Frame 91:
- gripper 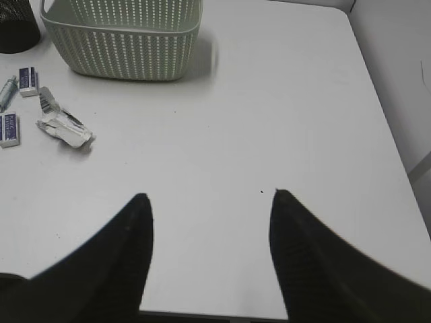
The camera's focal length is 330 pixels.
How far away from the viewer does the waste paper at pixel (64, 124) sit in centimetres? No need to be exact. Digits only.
41
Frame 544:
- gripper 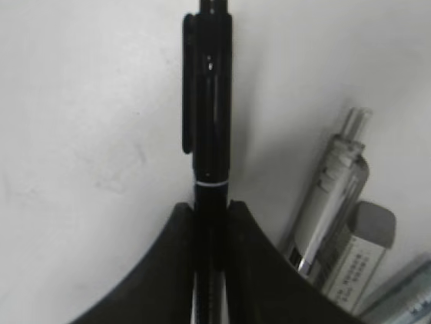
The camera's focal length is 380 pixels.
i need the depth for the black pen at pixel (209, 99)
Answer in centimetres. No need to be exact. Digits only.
10
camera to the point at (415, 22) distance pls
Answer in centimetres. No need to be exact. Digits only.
11
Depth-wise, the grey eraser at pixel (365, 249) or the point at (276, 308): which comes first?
point at (276, 308)
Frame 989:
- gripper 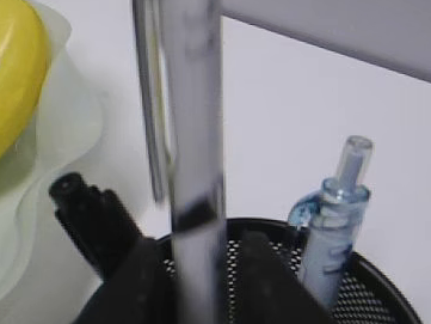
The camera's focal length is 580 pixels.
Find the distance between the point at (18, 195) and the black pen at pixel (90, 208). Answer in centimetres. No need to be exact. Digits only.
17
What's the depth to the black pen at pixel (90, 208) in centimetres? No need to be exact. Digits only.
13
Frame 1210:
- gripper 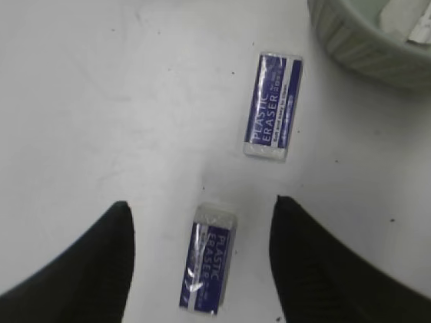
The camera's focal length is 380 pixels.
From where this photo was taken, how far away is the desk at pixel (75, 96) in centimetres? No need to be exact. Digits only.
19
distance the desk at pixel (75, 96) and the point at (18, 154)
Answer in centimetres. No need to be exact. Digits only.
4
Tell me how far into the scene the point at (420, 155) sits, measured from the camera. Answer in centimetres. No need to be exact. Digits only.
18
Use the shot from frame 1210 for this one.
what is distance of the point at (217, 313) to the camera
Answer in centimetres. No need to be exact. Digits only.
19
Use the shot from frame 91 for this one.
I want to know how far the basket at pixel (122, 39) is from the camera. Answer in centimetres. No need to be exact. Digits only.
41
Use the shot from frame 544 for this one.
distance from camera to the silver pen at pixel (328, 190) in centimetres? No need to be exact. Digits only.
13
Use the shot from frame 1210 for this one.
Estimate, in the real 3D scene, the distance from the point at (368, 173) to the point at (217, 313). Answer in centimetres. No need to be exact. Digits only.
10
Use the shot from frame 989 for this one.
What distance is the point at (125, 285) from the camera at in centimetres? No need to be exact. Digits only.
10
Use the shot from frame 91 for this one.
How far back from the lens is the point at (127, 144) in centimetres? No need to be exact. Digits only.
41
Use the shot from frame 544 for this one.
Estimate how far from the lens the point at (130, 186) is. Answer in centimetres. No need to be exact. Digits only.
14
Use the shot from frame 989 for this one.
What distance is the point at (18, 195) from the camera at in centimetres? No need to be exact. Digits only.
28
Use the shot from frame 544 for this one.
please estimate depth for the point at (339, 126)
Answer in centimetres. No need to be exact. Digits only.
13
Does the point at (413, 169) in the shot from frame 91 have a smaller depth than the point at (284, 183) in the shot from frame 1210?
no
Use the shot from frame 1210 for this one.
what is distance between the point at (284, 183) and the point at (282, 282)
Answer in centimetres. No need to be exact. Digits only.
8
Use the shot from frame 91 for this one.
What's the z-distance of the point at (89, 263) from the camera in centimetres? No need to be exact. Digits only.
7
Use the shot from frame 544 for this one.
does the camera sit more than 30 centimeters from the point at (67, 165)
no
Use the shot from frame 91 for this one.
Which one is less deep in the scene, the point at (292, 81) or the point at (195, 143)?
point at (195, 143)
